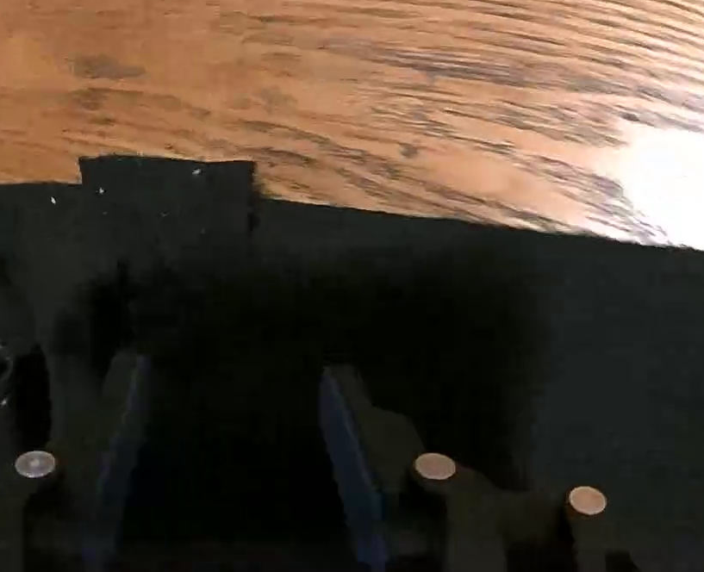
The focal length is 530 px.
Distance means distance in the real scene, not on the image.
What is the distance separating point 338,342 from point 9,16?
0.852 ft

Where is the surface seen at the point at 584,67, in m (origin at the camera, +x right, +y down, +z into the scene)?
(0.074, -0.062, 0.142)

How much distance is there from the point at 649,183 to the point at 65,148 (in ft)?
0.735

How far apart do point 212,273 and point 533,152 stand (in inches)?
4.24

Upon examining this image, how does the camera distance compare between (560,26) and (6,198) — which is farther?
(6,198)

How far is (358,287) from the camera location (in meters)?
0.156

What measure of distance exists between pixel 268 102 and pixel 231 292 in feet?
0.215

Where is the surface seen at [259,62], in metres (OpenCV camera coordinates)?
(-0.030, -0.079, 0.174)

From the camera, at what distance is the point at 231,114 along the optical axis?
177 mm

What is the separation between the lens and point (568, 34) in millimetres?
143

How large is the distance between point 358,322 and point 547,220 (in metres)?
0.062

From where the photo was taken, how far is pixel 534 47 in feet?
0.481

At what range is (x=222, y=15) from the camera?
0.180 metres

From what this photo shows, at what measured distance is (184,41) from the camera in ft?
0.606

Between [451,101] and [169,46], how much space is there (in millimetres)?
115

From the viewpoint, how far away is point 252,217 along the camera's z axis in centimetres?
16.7

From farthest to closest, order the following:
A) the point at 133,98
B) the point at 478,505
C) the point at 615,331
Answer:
the point at 133,98
the point at 615,331
the point at 478,505

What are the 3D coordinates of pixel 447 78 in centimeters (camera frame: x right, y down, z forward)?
(3.2, -6.2, 15.4)

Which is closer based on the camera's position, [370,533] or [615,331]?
[370,533]

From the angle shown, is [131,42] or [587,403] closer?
[587,403]

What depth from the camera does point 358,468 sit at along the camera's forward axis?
89 mm

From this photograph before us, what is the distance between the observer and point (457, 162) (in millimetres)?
153

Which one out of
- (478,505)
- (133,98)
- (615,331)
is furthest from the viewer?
(133,98)
